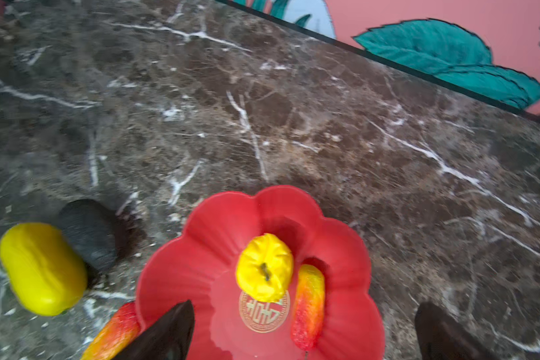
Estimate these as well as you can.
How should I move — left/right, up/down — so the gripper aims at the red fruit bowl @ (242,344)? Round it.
0.07 m left and 0.18 m down

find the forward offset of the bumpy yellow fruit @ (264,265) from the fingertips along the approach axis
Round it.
0.11 m

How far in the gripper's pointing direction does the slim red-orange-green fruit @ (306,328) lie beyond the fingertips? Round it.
0.08 m

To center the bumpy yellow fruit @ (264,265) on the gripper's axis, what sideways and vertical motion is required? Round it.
0.04 m left and 0.08 m down

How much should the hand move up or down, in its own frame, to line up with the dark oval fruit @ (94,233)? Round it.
0.08 m down

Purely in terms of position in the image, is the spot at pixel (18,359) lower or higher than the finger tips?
lower

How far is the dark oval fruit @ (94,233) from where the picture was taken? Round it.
0.26 m

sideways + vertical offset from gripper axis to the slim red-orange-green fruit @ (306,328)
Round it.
0.01 m right and 0.14 m down

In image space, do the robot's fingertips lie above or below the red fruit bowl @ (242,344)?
above

